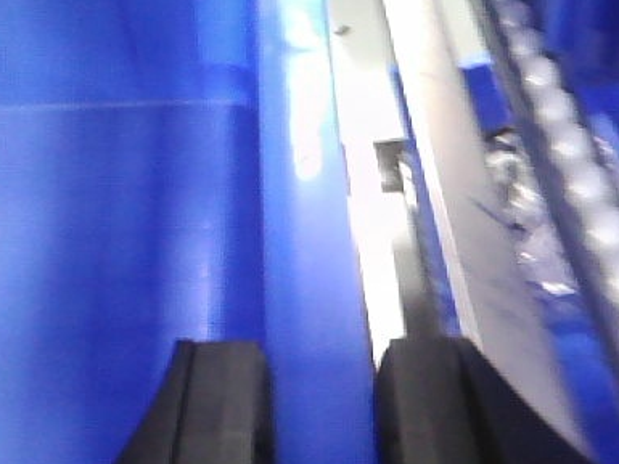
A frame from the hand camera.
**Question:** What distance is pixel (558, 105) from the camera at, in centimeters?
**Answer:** 50.9 centimeters.

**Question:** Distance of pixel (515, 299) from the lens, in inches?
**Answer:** 15.5 inches.

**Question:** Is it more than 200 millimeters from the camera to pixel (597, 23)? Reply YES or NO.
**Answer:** YES.

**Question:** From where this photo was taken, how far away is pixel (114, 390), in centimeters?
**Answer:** 29.1 centimeters.

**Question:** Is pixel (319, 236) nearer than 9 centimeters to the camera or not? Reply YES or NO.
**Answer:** NO.

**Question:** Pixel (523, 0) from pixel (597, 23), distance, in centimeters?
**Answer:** 13.1 centimeters.

